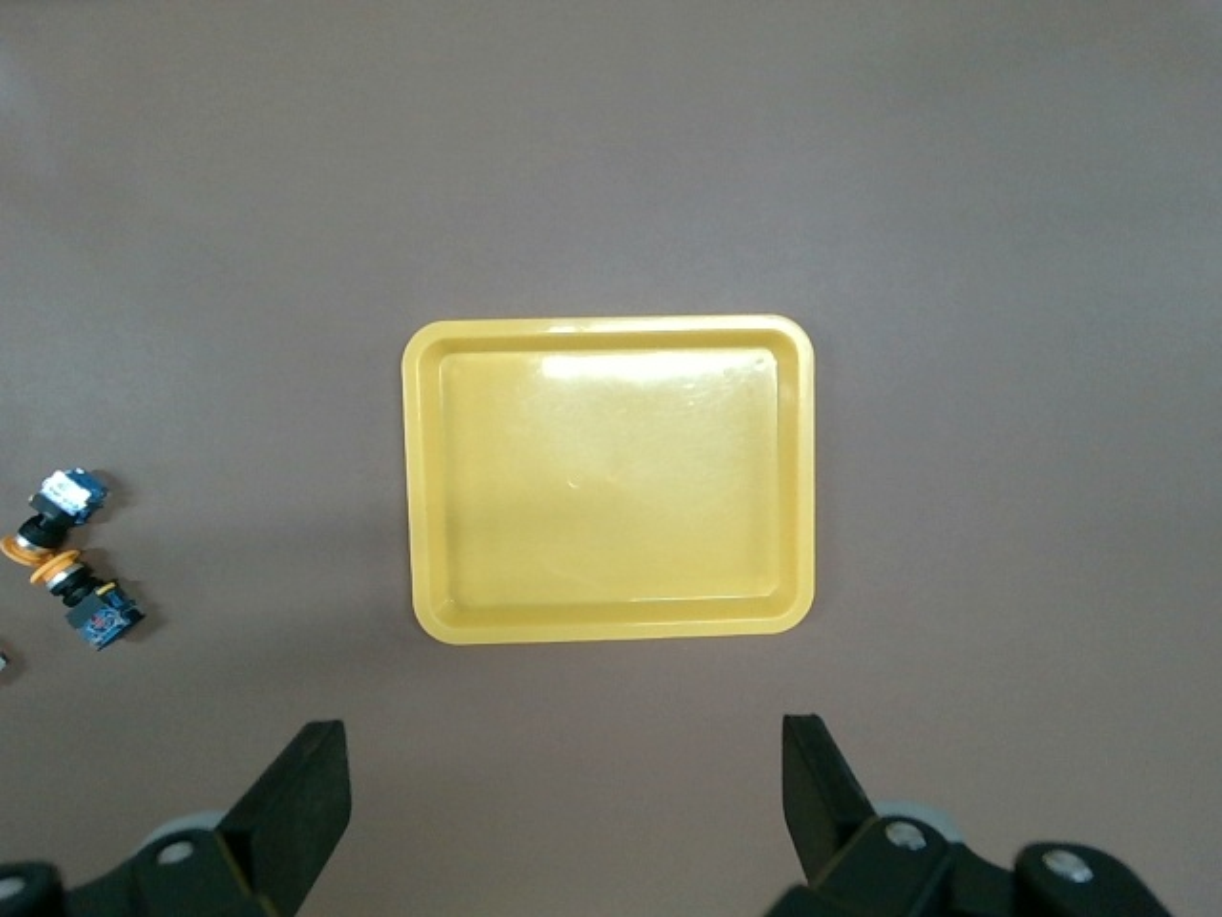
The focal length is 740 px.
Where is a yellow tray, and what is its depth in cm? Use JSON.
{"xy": [608, 480], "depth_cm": 62.7}
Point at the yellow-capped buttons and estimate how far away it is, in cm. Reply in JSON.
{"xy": [58, 518], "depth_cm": 58.8}
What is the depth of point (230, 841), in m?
0.11
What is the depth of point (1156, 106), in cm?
61.9
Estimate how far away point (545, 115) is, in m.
0.60
